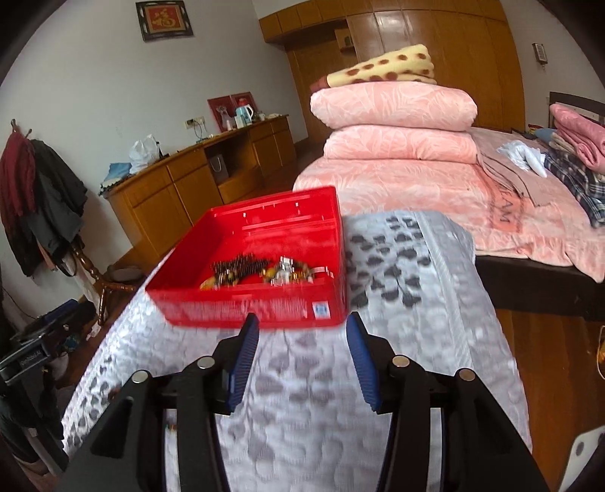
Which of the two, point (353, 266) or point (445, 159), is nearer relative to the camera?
point (353, 266)

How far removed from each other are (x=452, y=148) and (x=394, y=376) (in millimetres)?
884

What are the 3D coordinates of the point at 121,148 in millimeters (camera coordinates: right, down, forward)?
(-1499, -911, 1330)

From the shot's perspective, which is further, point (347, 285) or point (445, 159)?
point (445, 159)

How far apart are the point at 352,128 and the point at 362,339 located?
0.902m

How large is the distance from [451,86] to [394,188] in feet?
9.496

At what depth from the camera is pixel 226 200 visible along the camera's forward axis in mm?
1918

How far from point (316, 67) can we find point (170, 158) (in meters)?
3.117

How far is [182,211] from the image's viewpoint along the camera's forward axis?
5.105 feet

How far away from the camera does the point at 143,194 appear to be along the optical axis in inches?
49.63

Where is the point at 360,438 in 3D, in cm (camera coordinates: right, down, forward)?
(4.5, 14.1, 13.7)

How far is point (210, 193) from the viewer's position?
5.802ft

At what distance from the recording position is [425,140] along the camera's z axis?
2.224ft

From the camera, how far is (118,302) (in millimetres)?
1237

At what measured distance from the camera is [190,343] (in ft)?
0.829

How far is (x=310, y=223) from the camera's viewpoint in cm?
41.1

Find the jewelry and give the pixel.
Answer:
(261, 271)

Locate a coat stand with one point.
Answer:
(90, 266)
